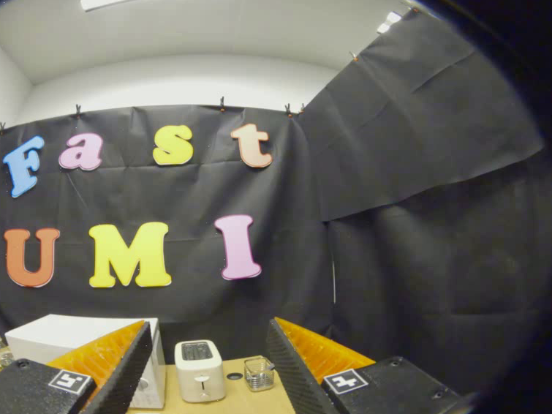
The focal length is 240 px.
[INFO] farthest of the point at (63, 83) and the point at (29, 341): the point at (63, 83)
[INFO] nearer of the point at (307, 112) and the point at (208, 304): the point at (208, 304)
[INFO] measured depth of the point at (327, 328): 98.7 centimetres
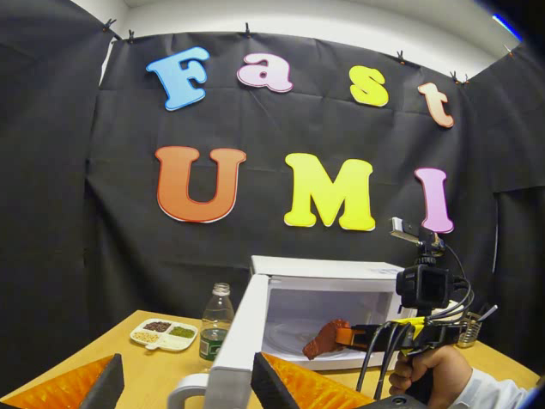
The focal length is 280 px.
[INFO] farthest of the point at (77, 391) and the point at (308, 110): the point at (308, 110)
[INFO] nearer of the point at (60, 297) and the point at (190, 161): the point at (60, 297)
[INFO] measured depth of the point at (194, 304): 82.7 centimetres
